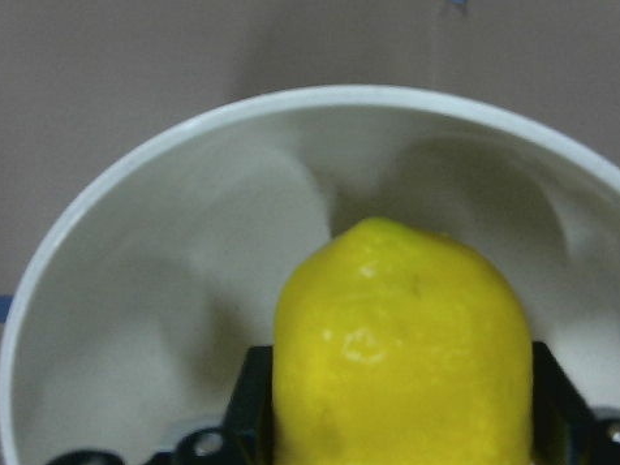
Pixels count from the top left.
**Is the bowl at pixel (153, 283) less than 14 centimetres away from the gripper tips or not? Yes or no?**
yes

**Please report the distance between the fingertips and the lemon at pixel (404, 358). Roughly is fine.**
about 4 centimetres

